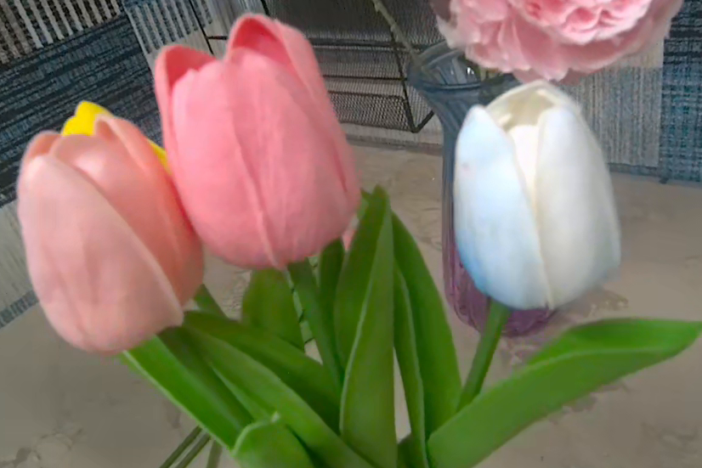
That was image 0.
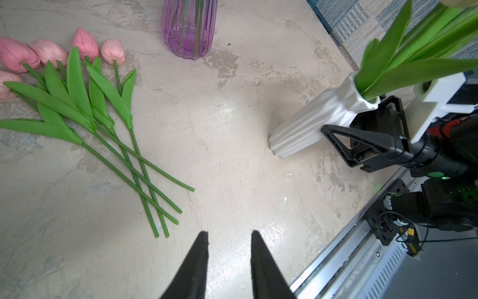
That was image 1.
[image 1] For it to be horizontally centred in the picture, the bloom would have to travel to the right.
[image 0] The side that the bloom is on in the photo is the right.
